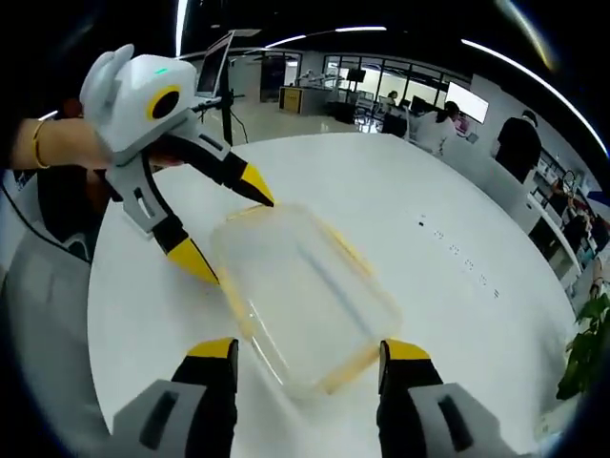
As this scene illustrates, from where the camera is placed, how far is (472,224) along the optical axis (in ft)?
1.246

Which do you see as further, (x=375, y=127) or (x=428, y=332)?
(x=375, y=127)

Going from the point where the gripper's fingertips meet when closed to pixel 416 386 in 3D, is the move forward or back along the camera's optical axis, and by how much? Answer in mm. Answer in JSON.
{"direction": "back", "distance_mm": 76}

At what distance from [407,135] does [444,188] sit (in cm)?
171.4

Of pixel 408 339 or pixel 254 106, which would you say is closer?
pixel 408 339

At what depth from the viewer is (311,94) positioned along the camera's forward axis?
3375 millimetres

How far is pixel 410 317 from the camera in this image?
0.211m

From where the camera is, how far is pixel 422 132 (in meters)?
1.551

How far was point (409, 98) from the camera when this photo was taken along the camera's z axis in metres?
3.302

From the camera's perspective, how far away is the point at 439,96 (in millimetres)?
2756

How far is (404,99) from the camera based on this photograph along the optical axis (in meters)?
3.054

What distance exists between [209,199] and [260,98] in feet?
18.532

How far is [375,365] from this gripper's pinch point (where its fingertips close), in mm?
99

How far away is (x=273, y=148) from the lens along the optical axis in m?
0.515

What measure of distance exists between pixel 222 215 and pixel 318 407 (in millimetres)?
293

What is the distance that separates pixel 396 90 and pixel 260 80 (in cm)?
344.0

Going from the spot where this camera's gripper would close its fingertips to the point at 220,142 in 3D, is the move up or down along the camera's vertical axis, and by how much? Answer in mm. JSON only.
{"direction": "up", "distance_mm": 148}

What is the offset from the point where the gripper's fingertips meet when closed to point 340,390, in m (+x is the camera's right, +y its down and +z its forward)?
(0.021, 0.083, 0.025)

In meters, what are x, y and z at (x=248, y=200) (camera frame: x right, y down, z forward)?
(-0.101, -0.076, 0.331)

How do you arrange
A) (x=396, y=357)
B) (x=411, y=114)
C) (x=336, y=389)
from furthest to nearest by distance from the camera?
(x=411, y=114)
(x=336, y=389)
(x=396, y=357)

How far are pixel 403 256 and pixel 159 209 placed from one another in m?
0.304

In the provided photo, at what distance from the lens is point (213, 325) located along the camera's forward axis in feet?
0.604

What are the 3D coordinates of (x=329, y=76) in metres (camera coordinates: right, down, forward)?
(0.535, -3.991, 3.511)

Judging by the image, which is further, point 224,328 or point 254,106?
point 254,106

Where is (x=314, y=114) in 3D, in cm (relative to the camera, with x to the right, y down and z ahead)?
(16.1, -286.3, 376.3)

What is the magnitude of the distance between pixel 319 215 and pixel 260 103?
5.696 meters

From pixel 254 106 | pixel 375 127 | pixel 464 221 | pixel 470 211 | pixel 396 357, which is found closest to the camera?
pixel 396 357
